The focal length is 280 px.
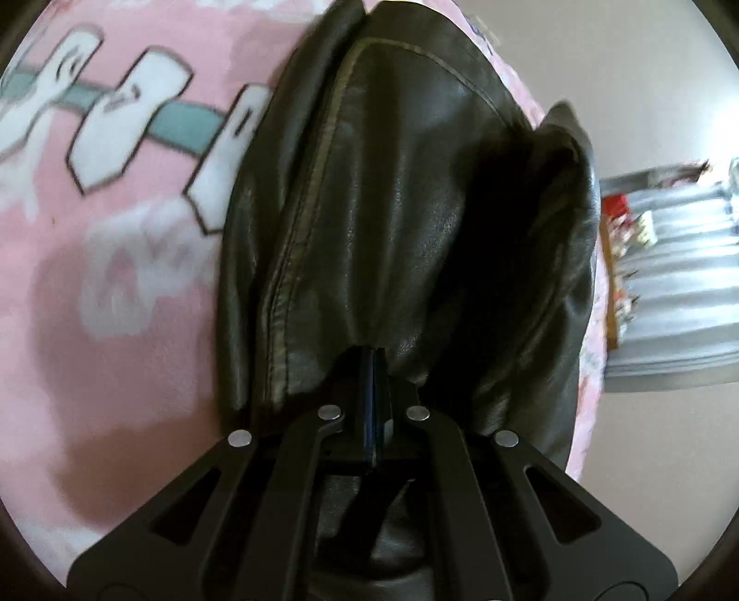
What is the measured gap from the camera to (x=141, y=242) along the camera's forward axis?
0.09 metres

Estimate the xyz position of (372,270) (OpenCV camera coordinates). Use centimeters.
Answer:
(0.1, -0.7, 11.5)

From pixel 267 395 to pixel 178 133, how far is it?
12.2 centimetres

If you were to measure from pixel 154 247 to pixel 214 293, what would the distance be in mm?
34

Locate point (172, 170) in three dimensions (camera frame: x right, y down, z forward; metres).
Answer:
(-0.087, -0.052, 0.095)

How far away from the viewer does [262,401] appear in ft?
0.30

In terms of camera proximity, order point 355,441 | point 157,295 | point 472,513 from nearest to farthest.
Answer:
point 472,513, point 355,441, point 157,295

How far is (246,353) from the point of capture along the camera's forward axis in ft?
0.33

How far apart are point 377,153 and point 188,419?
0.14m

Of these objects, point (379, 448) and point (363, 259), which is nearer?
point (379, 448)

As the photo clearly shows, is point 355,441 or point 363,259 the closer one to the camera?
point 355,441

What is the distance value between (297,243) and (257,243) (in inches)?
0.67

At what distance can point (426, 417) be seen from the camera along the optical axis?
73mm

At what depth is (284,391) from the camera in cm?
9.4

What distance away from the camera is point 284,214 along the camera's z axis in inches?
4.08

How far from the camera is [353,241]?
0.11 m

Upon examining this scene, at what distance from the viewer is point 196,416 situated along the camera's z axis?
95 millimetres

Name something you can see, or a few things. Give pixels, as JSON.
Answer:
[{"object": "pink patterned blanket", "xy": [115, 301]}, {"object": "dark brown leather jacket", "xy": [407, 222]}]
